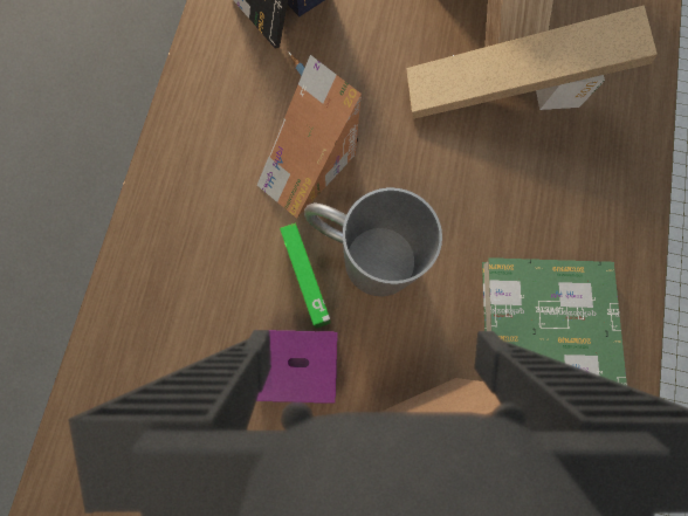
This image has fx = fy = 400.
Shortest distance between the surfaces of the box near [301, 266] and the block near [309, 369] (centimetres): 0.6 centimetres
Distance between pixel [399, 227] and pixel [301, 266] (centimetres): 10.4 centimetres
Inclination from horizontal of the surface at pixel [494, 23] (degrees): 90°
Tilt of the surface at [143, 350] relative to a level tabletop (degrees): 0°
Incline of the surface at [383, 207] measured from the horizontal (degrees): 87°
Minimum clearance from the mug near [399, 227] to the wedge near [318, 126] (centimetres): 2.8 centimetres
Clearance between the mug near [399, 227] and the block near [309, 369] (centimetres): 4.7 centimetres
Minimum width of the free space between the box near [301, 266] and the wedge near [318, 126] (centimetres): 1.9 centimetres
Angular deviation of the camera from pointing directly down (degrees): 15°
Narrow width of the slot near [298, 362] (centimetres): 0.8 centimetres
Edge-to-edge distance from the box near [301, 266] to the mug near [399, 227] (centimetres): 1.0 centimetres
